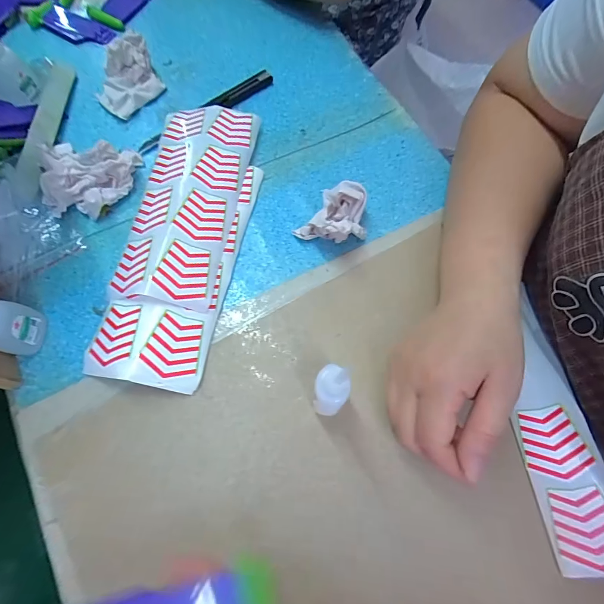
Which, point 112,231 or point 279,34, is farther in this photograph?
point 279,34

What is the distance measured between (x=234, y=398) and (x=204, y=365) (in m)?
0.035

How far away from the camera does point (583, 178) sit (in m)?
0.208

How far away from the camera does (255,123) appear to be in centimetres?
34.8

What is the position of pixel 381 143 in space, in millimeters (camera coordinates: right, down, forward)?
(84, -167, 362)

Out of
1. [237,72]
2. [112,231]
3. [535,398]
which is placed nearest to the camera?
[535,398]

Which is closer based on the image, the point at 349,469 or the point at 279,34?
the point at 349,469

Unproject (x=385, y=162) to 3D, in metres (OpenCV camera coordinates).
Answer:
(0.086, -0.144, 0.354)

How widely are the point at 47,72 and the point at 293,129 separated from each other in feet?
0.900

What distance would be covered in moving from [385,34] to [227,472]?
27.69 inches

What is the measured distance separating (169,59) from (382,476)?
1.559 ft

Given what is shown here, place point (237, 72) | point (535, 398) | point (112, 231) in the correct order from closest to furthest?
point (535, 398) → point (112, 231) → point (237, 72)

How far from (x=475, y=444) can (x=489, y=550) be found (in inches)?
3.72

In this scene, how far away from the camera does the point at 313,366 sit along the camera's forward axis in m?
0.274

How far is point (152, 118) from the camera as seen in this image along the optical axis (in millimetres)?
363

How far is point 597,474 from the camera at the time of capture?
9.05 inches

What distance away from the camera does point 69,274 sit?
294mm

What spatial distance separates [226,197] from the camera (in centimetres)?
30.9

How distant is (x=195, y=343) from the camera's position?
0.877 feet

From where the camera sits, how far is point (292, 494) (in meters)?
0.239

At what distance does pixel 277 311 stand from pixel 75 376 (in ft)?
0.537

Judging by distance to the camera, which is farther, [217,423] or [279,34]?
[279,34]

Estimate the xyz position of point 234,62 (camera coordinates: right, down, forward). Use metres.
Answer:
(-0.077, -0.275, 0.395)
